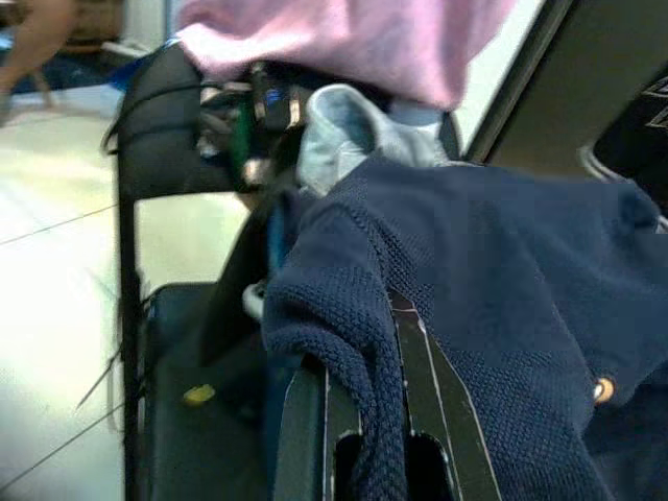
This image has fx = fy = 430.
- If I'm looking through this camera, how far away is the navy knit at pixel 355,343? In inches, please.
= 3.0
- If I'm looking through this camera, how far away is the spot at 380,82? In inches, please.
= 15.5
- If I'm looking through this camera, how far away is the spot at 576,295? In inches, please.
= 6.1
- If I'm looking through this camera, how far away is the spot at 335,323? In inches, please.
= 3.0
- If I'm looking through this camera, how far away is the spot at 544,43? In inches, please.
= 43.4
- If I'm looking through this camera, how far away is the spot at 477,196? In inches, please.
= 6.4
